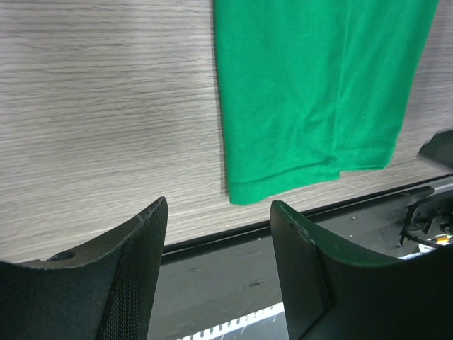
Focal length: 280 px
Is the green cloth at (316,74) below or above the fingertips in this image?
above

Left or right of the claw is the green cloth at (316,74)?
right

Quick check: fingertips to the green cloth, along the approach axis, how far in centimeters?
11.3

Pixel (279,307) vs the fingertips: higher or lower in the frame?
lower

